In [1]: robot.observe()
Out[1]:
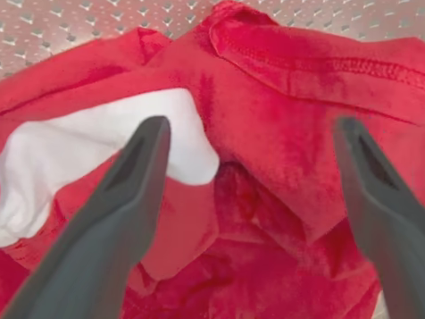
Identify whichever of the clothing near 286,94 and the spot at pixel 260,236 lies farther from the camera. The spot at pixel 260,236.
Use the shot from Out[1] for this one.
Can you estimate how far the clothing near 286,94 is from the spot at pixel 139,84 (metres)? 0.057 m.
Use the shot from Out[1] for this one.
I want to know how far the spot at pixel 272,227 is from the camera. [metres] 0.194 m.
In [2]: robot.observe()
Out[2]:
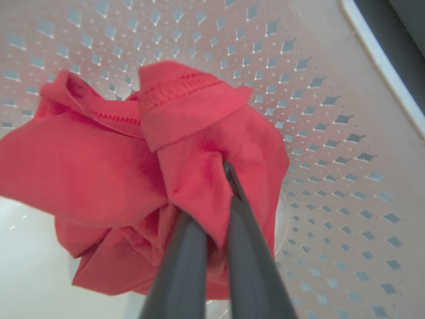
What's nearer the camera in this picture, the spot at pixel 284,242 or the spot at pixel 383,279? The spot at pixel 383,279.
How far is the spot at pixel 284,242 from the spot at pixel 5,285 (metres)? 0.222 m.
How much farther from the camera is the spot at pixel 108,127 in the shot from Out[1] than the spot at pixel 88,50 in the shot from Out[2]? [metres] 0.044 m.
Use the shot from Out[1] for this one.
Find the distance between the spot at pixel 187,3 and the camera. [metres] 0.212 m.
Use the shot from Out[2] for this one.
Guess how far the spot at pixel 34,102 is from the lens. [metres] 0.126 m.
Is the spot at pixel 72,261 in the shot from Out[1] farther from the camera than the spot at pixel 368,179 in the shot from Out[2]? No.
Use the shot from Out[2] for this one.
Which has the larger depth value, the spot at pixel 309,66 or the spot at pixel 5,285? The spot at pixel 5,285.
